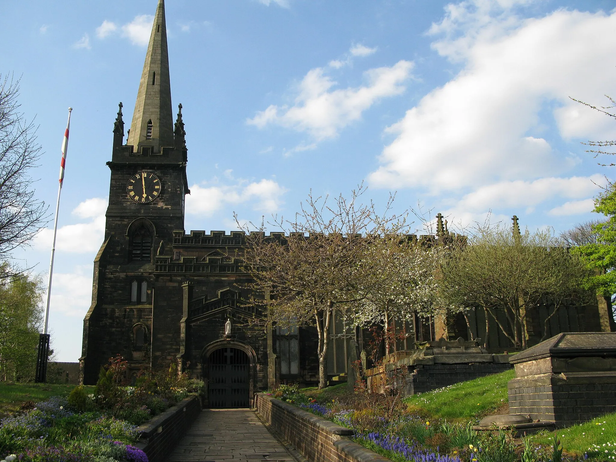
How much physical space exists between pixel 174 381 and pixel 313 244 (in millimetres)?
8041

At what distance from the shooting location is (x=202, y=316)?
95.9 feet

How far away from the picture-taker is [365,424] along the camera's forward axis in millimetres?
9406

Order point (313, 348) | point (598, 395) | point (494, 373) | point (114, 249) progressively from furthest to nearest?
point (114, 249) → point (313, 348) → point (494, 373) → point (598, 395)

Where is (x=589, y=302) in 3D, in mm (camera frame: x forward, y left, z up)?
(31438, -16161, -4107)

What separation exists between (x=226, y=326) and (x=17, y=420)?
20513 mm

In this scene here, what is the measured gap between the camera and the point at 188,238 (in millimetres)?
37375

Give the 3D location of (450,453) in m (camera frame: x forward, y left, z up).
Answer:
(6.84, -1.78, -2.79)

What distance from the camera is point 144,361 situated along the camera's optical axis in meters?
35.1

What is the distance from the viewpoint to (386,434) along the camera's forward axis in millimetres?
8320

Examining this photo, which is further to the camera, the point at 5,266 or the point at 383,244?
the point at 383,244

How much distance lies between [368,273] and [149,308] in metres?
20.4

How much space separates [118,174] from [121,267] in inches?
288

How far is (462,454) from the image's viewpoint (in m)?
6.56

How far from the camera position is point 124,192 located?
40531mm

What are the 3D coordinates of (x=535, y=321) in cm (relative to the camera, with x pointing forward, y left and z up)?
(3228, -1343, -534)

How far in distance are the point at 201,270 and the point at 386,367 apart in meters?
19.0

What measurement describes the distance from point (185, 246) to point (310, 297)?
17837 mm

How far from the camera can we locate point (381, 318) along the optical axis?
101ft

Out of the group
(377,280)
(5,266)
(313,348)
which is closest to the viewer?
(5,266)

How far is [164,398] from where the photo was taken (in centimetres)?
1686

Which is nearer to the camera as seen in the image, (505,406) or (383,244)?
(505,406)

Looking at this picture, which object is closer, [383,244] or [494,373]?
[494,373]
